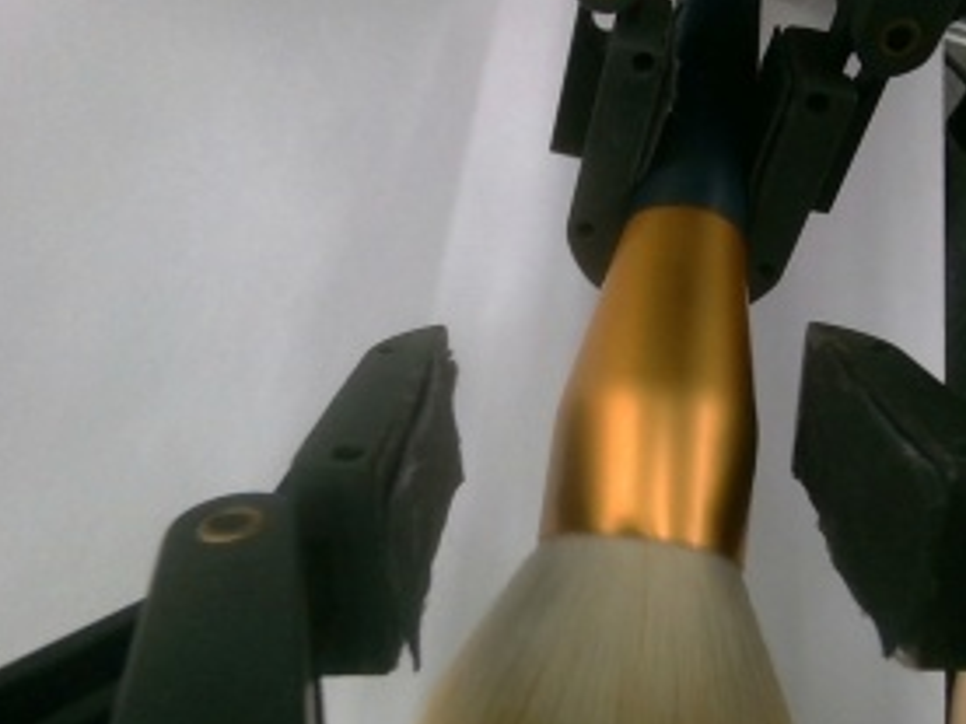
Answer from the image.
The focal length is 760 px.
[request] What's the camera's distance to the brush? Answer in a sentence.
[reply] The brush has a depth from the camera of 7.1 cm.
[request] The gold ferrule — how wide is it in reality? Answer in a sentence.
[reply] From the image, the width of the gold ferrule is estimated at 2.1 cm.
